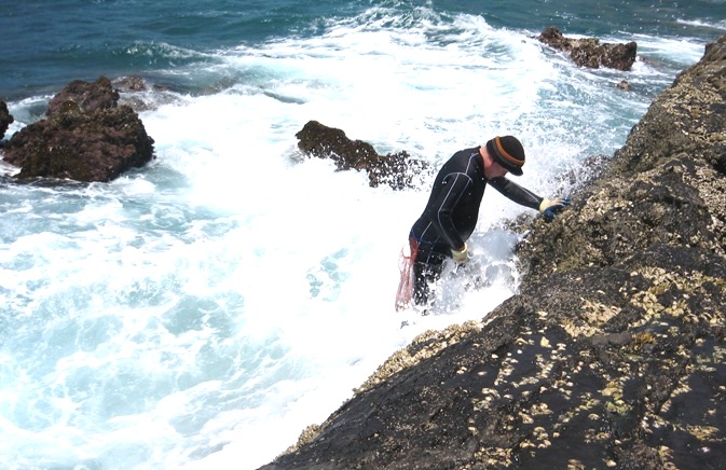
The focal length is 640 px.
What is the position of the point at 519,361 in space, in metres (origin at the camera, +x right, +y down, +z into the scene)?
(0.89, 0.72, 3.61)

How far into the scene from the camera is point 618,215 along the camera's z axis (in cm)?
480

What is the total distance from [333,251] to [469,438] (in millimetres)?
5421

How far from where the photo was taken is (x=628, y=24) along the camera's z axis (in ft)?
87.1

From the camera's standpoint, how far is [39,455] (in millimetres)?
5310

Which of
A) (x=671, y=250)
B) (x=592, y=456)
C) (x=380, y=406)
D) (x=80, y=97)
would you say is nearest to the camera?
(x=592, y=456)

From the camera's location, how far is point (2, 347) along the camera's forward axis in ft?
21.7

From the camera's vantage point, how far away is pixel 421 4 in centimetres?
2607

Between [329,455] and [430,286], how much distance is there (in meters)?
3.25

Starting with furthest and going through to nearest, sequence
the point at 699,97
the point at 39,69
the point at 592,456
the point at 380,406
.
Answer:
the point at 39,69 → the point at 699,97 → the point at 380,406 → the point at 592,456

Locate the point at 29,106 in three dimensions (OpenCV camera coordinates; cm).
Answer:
(-775, -300, 1508)

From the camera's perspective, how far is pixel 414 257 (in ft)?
20.9

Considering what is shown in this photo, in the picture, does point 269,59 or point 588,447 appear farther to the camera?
point 269,59

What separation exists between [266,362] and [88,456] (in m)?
1.79

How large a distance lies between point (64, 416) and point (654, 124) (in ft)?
19.4

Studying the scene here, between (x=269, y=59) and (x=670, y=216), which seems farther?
(x=269, y=59)

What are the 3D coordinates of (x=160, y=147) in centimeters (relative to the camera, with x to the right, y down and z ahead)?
(-392, -170, 1247)

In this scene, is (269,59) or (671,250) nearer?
(671,250)

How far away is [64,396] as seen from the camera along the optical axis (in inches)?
236

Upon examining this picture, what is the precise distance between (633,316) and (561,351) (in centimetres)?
56

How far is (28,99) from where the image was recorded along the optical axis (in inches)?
614

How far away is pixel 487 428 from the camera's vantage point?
10.4ft

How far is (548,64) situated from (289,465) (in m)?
16.8
